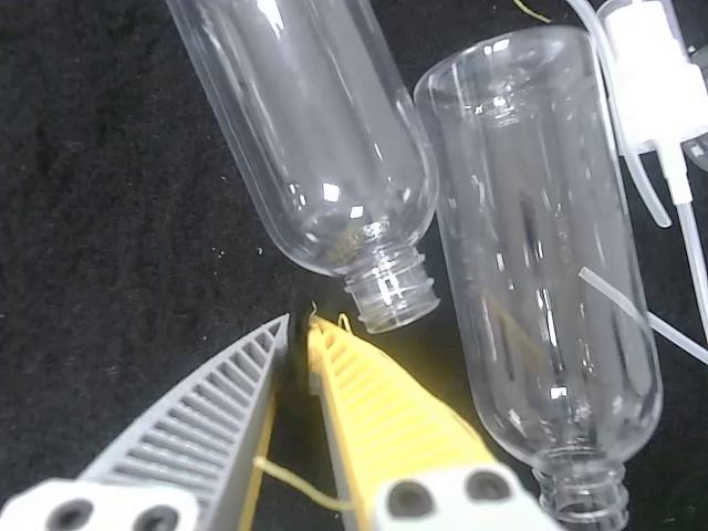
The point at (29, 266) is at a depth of 0.130 meters.
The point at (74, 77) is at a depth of 0.136 meters.
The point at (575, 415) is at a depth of 0.114 meters.
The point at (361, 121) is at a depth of 0.115 meters.
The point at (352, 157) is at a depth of 0.114 meters.
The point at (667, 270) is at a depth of 0.147 meters.
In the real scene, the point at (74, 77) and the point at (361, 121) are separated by 0.081 meters, point to point.
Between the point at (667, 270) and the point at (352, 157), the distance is 0.102 meters.
